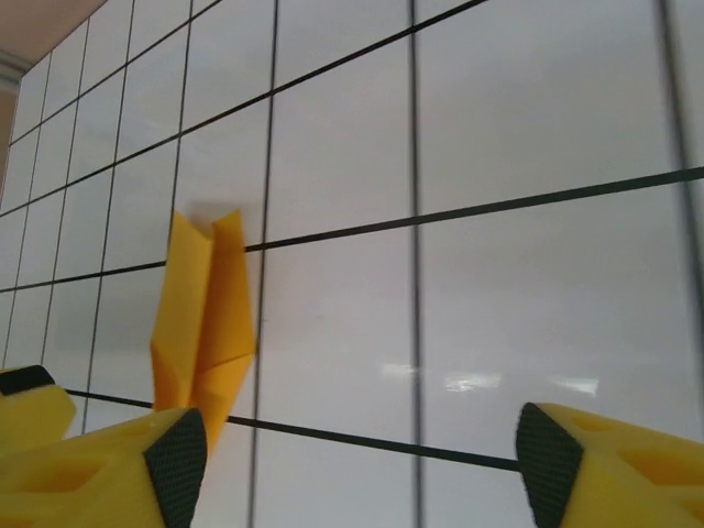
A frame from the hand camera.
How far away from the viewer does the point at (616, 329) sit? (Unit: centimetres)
14.8 cm

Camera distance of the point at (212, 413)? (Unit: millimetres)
256 mm

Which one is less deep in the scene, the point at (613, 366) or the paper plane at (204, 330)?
The point at (613, 366)

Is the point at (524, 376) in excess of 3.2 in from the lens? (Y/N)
Y

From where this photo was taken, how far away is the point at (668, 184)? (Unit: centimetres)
14.5 cm

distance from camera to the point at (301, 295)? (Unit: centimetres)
23.3 cm

